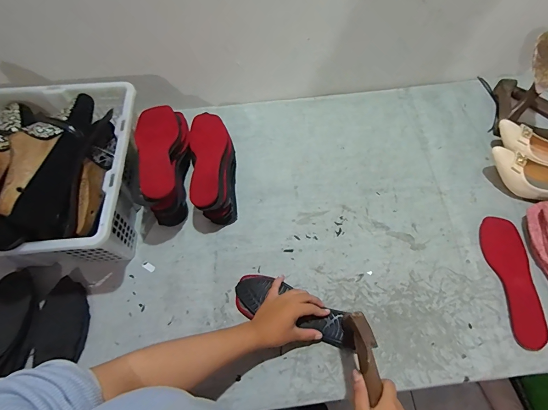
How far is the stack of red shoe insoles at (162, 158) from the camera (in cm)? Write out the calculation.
Edge pixels: (159, 105), (168, 226)
True size ≈ 25.3 cm
Size in pixels = √((168 − 159)² + (226 − 105)²) = 121 px
Focal length ≈ 320 px
Distance = focal length × true size / size in pixels = 320 × 25.3 / 121 = 66.9 cm
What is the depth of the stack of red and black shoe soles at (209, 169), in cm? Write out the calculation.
Edge pixels: (210, 113), (213, 223)
True size ≈ 23.8 cm
Size in pixels = √((213 − 210)² + (223 − 113)²) = 110 px
Distance = focal length × true size / size in pixels = 320 × 23.8 / 110 = 69.2 cm
